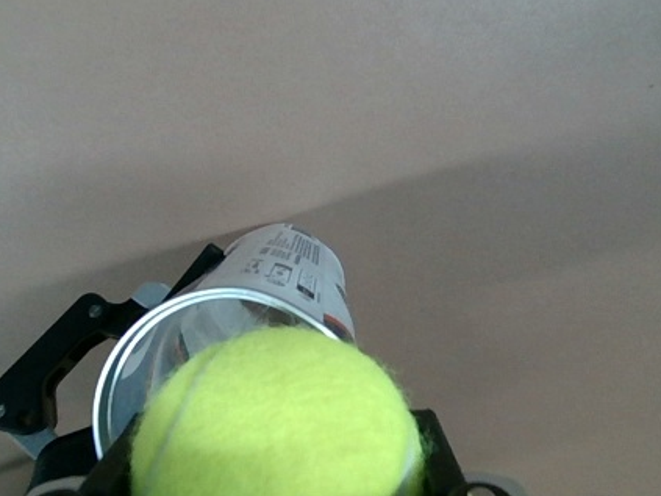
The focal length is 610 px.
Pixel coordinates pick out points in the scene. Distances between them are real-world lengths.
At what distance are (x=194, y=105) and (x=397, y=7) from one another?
129 millimetres

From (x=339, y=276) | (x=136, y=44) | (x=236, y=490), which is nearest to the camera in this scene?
(x=236, y=490)

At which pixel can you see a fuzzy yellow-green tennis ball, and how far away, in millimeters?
[275, 463], 126 millimeters

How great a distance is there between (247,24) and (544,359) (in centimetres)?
28.0

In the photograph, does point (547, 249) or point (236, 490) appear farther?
point (547, 249)

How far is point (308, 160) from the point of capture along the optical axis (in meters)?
0.36

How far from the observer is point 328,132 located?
0.35 metres

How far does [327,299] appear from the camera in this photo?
0.22m

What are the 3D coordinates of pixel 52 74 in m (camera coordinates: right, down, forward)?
(-0.158, -0.098, 0.334)

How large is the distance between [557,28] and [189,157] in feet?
0.74

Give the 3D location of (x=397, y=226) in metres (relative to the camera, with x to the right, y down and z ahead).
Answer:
(0.041, -0.014, 0.370)

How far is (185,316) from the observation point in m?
0.19

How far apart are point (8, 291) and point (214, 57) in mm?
190

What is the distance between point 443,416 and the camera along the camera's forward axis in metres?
0.41

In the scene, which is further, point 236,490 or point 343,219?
point 343,219

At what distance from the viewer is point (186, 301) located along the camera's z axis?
17.9cm

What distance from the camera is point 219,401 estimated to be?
0.441ft

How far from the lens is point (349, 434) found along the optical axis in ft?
0.42
